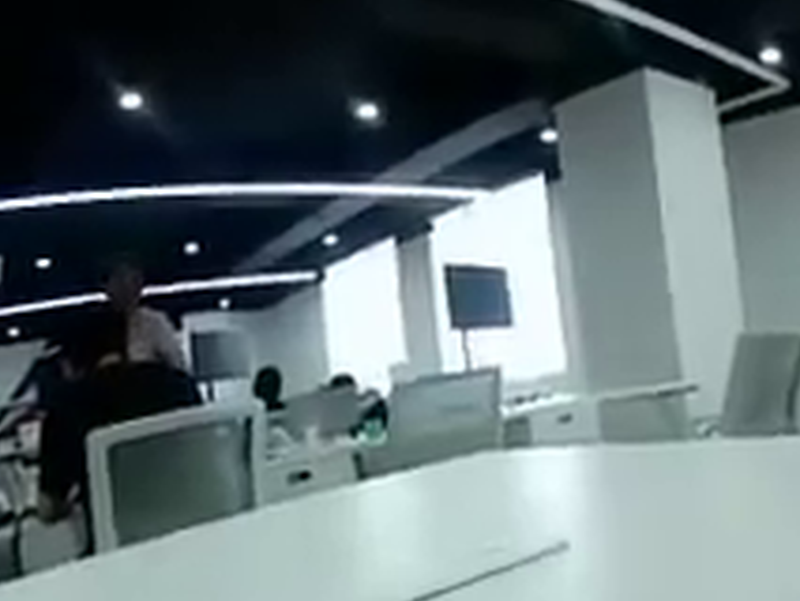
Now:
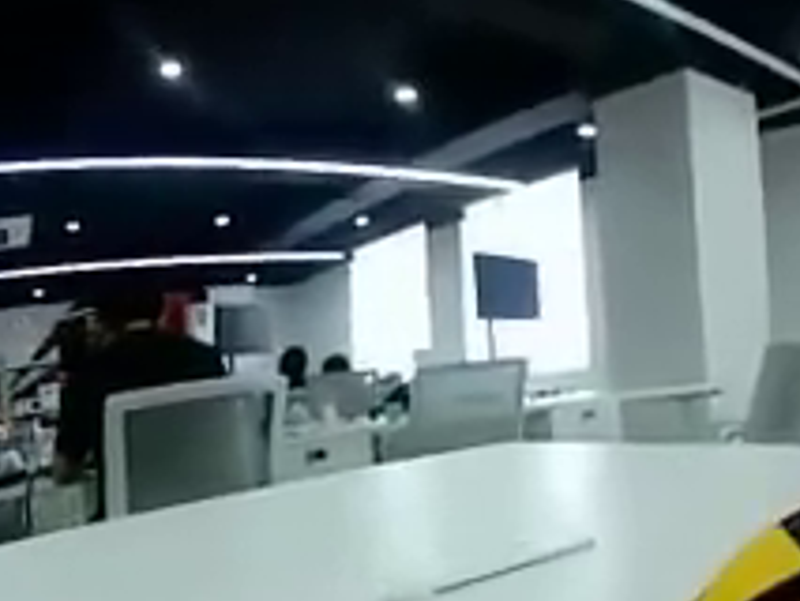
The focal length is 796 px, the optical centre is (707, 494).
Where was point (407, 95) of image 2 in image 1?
[369, 112]
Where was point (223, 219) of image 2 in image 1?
[192, 247]
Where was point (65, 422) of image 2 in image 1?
[47, 460]
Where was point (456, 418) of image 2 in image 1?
[436, 430]
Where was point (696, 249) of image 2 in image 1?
[665, 248]
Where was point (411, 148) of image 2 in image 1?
[375, 164]
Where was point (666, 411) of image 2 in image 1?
[643, 410]
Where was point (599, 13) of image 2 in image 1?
[554, 18]
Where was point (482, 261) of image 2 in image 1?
[453, 271]
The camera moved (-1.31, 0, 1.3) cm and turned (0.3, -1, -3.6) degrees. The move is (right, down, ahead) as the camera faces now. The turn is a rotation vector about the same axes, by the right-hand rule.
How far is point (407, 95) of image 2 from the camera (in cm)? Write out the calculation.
Match in image 1: (369, 112)
Lens distortion: too large to triangulate
Depth by eye: about 398.9 cm
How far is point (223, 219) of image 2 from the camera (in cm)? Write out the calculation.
Match in image 1: (192, 247)
Lens distortion: too large to triangulate
Depth by eye: about 530.4 cm
